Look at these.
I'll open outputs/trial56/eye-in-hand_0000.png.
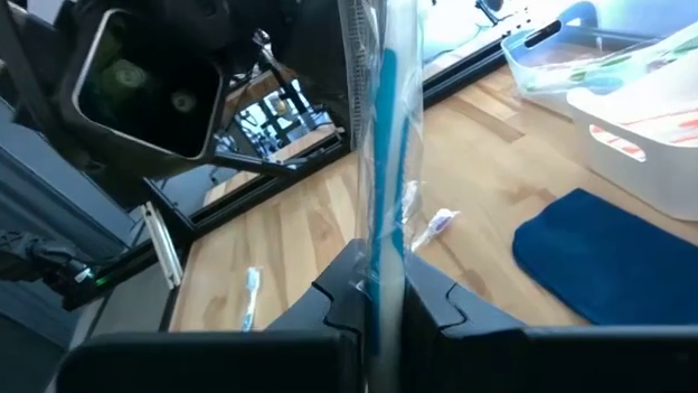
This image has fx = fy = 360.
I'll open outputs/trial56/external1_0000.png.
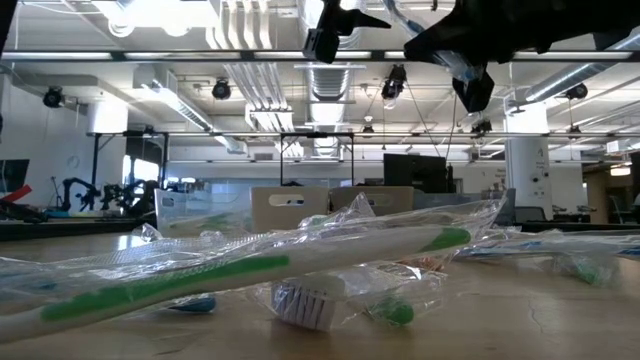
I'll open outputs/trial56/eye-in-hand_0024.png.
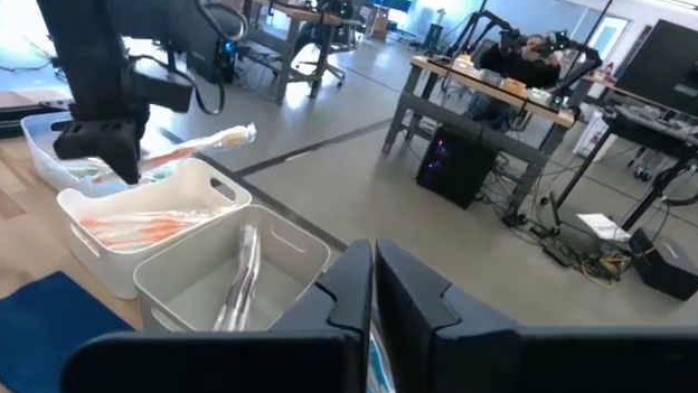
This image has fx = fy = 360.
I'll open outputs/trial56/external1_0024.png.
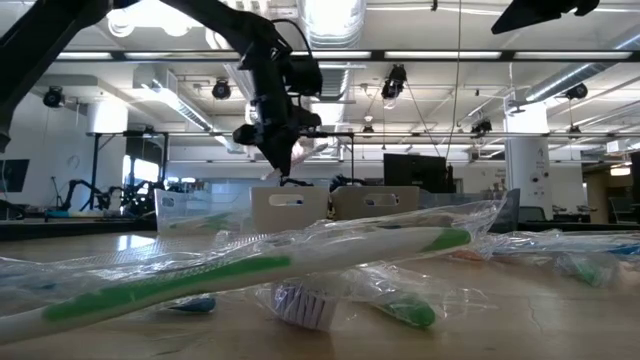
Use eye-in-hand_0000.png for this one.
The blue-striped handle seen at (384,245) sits 7.0cm from the camera.
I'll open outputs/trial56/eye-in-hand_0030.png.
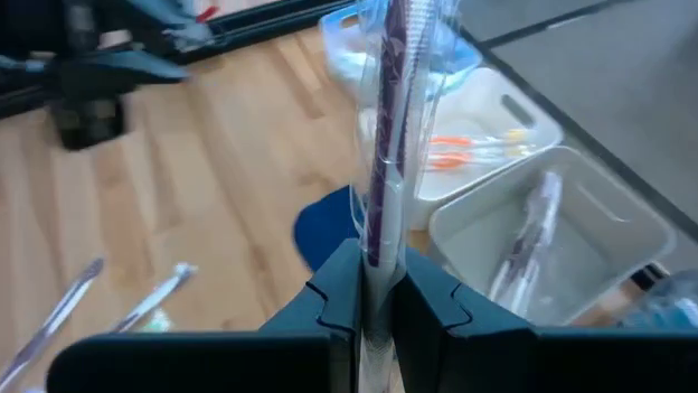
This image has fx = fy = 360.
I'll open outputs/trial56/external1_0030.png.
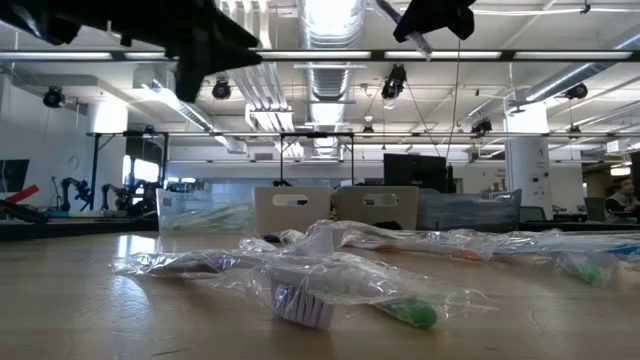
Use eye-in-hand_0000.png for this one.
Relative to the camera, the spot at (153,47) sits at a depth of 12.5cm.
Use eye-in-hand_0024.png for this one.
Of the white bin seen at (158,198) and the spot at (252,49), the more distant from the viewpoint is the spot at (252,49).
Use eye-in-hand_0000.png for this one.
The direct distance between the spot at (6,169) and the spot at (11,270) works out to 242.0cm.
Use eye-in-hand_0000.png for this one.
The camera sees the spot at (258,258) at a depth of 52.7cm.
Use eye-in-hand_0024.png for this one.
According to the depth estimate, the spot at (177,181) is 54.4cm from the camera.
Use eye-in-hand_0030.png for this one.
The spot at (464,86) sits 46.6cm from the camera.
